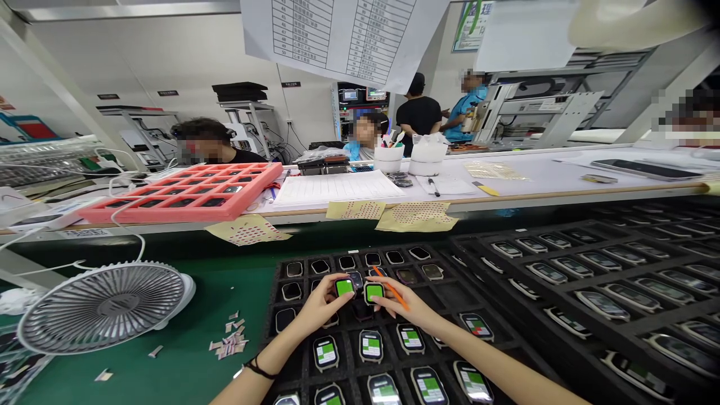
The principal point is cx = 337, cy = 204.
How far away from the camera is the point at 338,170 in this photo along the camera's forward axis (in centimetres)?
67.4

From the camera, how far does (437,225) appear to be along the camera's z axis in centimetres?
43.5

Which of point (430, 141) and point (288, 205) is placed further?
point (430, 141)

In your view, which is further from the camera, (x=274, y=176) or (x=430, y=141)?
(x=274, y=176)

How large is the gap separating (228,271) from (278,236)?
0.245 meters

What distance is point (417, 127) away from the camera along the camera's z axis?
176.8 centimetres

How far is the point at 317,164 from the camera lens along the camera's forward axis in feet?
1.866

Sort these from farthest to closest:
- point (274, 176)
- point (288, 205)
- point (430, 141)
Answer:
point (274, 176) > point (430, 141) > point (288, 205)

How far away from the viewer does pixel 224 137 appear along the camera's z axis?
3.372ft

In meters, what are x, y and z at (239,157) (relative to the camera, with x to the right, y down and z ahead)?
(-0.636, -0.405, 1.166)

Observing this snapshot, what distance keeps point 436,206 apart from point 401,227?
0.103 metres

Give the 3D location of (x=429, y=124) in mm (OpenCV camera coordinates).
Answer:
(917, -1046, 1770)

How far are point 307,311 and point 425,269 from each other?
0.306m

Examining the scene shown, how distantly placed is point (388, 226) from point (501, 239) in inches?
11.25

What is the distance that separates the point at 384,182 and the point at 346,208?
0.172m

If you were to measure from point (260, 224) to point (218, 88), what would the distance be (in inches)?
89.53

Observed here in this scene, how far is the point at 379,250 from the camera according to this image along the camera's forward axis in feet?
1.672

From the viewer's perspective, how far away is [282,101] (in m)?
2.785

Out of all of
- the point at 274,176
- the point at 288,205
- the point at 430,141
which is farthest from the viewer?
the point at 274,176

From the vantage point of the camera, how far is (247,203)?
40.6cm

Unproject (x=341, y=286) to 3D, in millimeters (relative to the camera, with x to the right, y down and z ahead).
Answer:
(9, 211, 346)

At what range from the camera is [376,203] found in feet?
1.239
